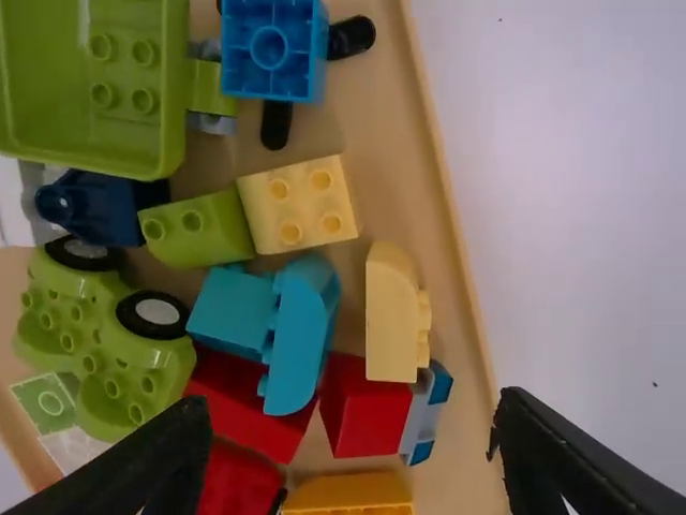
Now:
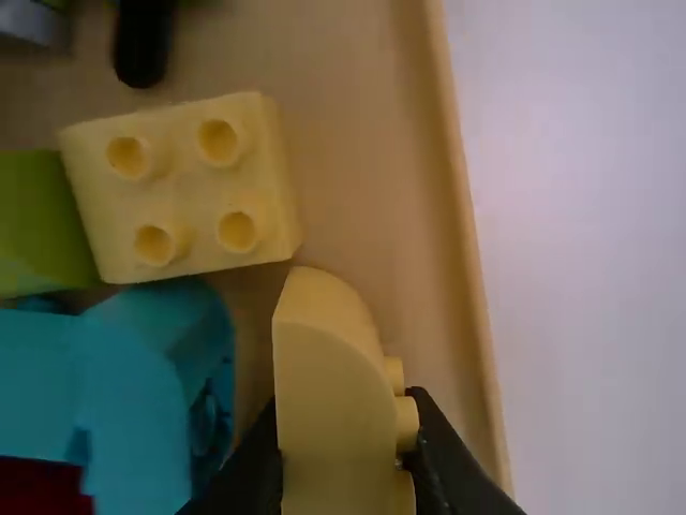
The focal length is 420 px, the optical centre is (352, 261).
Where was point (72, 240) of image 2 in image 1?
[246, 234]
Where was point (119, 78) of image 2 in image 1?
[265, 149]
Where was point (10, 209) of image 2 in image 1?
[225, 220]
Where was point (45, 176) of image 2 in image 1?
[234, 202]
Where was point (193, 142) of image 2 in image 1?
[309, 183]
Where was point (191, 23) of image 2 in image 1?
[300, 116]
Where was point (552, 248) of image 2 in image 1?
[511, 225]
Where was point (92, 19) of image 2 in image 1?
[250, 119]
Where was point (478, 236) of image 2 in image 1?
[465, 221]
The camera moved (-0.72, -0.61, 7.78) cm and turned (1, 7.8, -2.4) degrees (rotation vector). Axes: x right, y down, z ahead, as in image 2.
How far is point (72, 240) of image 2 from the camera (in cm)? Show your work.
Match in image 1: (246, 234)
Lens distortion: small
Corrected for the turn = (246, 234) rotated by (-1, -7.8, 2.4) degrees = (184, 234)
Disparity in x = 184 - 72 = 112 px
Pixels from centre = 184 - 352 = -168 px
Depth = (focal length × move right - pixels from centre × move ahead) / disparity = (420 × (-0.72) - (-168) × 7.78) / 112 = (-302.4 - (-1307.04)) / 112 = 1004.64 / 112 = 9.0 cm
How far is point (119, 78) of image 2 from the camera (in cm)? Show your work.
Match in image 1: (265, 149)
Lens distortion: small
Corrected for the turn = (265, 149) rotated by (-1, -7.8, 2.4) degrees = (209, 148)
Disparity in x = 209 - 119 = 90 px
Pixels from centre = 209 - 352 = -143 px
Depth = (focal length × move right - pixels from centre × move ahead) / disparity = (420 × (-0.72) - (-143) × 7.78) / 90 = (-302.4 - (-1112.54)) / 90 = 810.14 / 90 = 9.0 cm
